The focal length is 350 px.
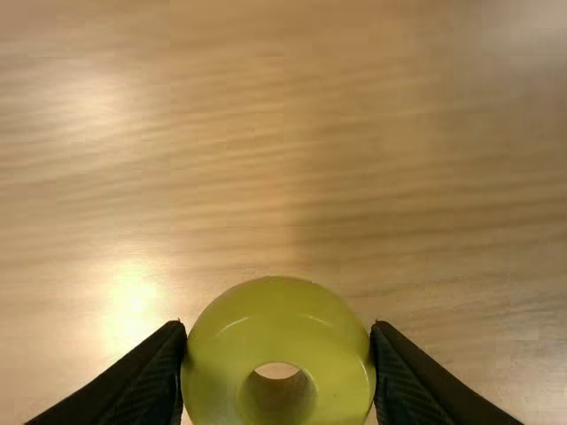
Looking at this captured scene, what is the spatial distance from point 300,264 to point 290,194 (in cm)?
3.3

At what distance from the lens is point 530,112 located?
0.506 feet

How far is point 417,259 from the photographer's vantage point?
0.160m

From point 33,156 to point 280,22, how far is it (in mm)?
131

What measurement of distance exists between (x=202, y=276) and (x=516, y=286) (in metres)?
0.148

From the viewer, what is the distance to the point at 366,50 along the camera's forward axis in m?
0.154

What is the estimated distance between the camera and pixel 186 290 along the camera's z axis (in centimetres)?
16.3

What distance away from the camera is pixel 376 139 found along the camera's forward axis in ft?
0.514

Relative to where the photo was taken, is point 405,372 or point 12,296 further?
point 12,296

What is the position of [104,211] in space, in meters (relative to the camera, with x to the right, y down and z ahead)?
(-0.082, -0.001, 0.161)

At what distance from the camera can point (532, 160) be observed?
15.6cm

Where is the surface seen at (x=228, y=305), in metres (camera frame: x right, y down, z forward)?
(-0.013, 0.023, 0.088)

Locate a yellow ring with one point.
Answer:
(276, 314)

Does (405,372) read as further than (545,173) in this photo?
No

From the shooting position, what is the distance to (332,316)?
0.086 meters

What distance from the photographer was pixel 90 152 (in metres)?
0.160

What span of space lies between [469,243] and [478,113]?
0.060 m
